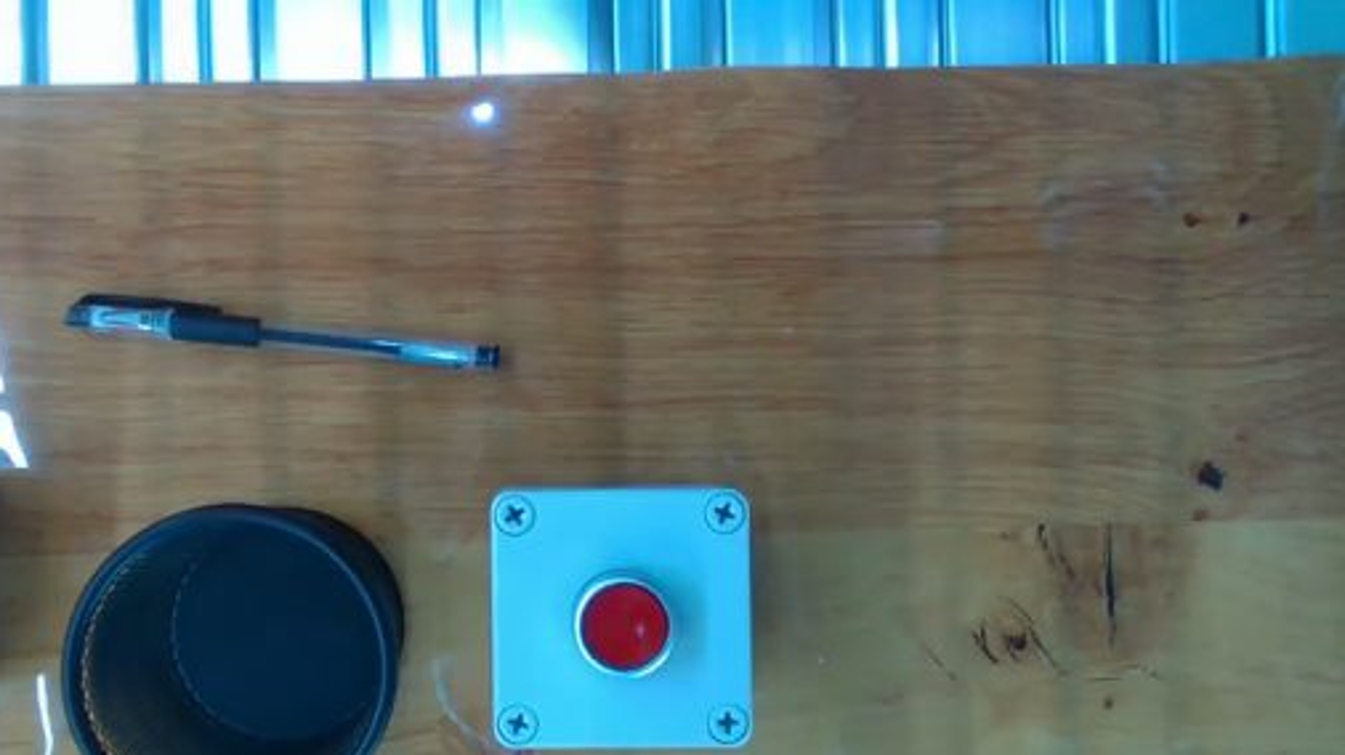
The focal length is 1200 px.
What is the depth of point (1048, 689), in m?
0.428
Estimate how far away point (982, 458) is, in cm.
42.7
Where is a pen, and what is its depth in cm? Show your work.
Position in the image: (107, 315)
Edge pixels: (71, 309), (497, 354)
Apparent size = √((497 - 71)² + (354 - 309)²) = 428 px
Real size ≈ 14.6 cm
Distance from the camera = focal length · real size / apparent size = 1200 · 14.6 / 428 = 40.9 cm
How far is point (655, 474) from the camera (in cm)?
42.4
